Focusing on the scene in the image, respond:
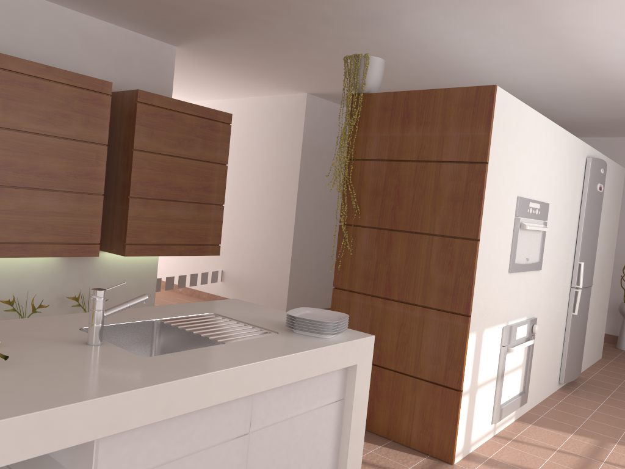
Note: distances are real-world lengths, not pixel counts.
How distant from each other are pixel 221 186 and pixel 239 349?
2.91 metres

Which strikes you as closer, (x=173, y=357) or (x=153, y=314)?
(x=173, y=357)

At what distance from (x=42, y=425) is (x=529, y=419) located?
11.0 ft

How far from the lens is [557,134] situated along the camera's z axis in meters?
3.67

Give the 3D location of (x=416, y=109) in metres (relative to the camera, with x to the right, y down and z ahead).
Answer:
(0.59, -0.71, 3.05)

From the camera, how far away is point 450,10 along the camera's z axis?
3133 mm

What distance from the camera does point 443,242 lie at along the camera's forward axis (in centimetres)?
293

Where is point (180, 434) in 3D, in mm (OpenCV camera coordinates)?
(-365, 555, 1503)

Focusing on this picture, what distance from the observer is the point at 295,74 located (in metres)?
5.04

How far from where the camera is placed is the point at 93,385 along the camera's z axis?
1.33 meters

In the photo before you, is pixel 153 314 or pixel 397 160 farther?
pixel 397 160

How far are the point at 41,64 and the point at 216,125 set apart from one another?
1.42m

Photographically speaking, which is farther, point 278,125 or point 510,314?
point 278,125

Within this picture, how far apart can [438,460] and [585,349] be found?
287cm

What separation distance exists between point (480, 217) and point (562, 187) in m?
1.46

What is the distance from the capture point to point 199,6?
3477mm

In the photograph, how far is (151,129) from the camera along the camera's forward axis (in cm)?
396

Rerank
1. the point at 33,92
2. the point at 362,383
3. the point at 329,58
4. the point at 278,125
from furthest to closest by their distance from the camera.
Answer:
the point at 278,125
the point at 329,58
the point at 33,92
the point at 362,383

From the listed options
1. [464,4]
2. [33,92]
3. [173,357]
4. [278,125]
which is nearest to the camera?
[173,357]

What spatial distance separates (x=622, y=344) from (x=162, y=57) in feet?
19.0

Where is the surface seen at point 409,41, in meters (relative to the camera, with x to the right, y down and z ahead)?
(0.67, -1.34, 3.77)

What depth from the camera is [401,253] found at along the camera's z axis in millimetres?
3085

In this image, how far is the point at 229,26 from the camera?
383cm
